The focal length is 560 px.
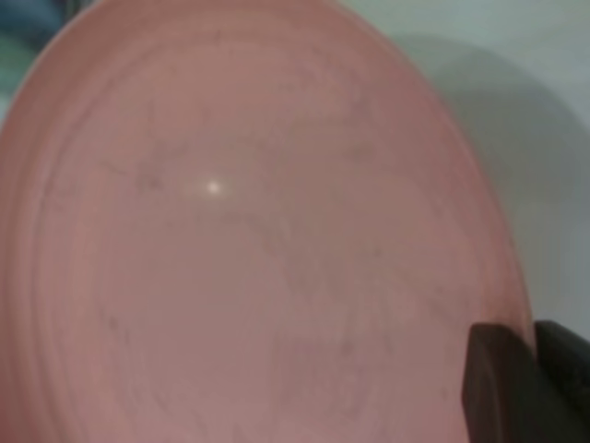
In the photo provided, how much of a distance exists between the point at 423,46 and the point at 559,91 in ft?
0.171

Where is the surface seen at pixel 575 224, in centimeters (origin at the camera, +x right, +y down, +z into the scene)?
(8.9, 0.0, 17.6)

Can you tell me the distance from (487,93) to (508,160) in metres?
0.024

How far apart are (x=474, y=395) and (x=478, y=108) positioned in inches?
4.74

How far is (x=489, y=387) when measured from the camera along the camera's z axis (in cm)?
9.9

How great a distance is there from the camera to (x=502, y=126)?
7.49 inches

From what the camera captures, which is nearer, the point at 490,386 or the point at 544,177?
the point at 490,386

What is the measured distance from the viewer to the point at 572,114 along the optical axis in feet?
0.579

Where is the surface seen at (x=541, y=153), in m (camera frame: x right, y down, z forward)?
(0.081, -0.023, 0.182)

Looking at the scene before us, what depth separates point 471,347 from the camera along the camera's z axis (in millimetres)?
115

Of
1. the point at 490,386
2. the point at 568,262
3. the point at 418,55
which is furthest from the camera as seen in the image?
the point at 418,55

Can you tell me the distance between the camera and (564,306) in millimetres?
179

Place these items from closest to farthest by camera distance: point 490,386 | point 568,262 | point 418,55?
point 490,386 → point 568,262 → point 418,55

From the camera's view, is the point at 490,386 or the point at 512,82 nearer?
the point at 490,386

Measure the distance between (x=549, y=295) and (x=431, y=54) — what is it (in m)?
0.094

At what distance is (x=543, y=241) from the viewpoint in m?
0.183

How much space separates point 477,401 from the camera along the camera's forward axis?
0.329 feet

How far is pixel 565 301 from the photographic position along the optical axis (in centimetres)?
17.9

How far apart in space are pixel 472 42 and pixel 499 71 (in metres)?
0.015

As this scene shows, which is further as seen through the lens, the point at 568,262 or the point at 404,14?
the point at 404,14

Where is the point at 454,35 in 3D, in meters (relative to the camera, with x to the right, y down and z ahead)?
(0.059, -0.068, 0.201)

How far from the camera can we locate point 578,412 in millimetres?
106
